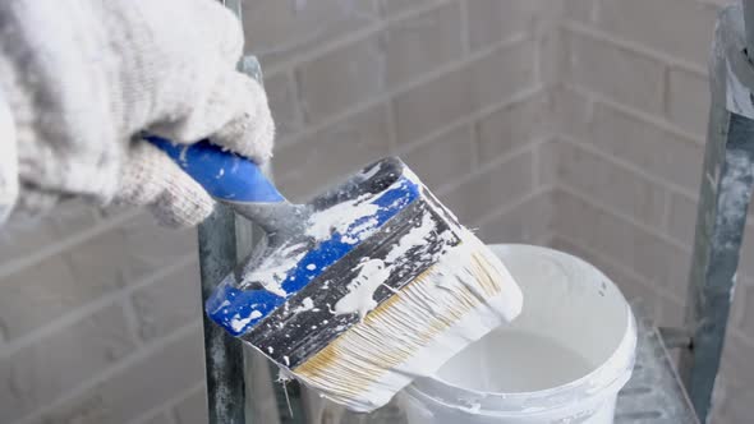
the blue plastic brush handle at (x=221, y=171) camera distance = 62.4 centimeters
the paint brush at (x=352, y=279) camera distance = 68.3 centimeters
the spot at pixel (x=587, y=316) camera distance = 87.0 centimeters
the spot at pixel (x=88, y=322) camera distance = 100.2 centimeters
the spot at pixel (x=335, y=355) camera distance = 70.9 centimeters
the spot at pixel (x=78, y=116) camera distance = 53.6 centimeters
